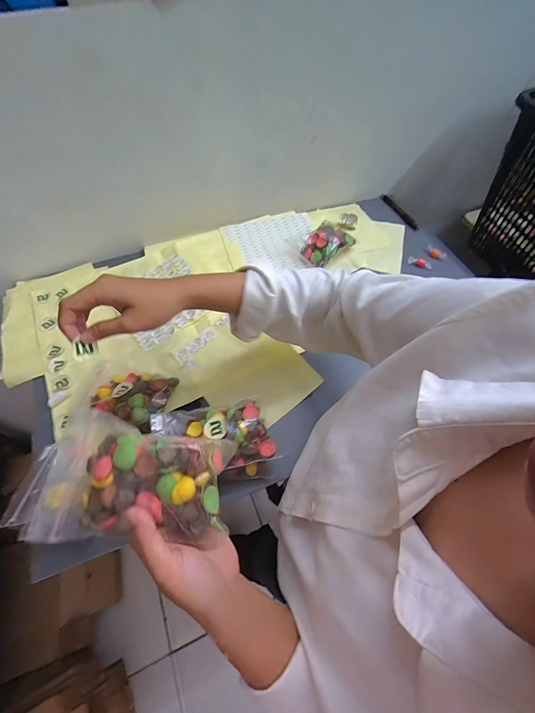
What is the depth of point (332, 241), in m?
0.56
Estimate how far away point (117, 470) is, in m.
0.23
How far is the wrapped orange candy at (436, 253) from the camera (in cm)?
59.1
